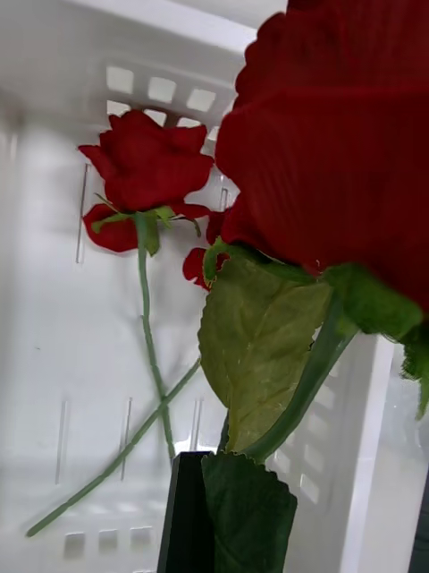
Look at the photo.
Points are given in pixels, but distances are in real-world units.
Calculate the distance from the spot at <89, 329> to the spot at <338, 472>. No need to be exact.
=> About 21 centimetres.
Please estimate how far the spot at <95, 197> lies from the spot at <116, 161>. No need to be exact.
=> I'd say 6 centimetres.
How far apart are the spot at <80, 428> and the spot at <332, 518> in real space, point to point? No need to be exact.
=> It's about 20 centimetres.
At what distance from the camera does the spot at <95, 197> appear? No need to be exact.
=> Approximately 26 centimetres.
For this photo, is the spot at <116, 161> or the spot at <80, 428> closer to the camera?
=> That's the spot at <116, 161>.
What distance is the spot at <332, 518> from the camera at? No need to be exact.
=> Roughly 24 centimetres from the viewpoint.
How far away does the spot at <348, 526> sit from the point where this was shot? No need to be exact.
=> The spot at <348, 526> sits about 23 centimetres away.
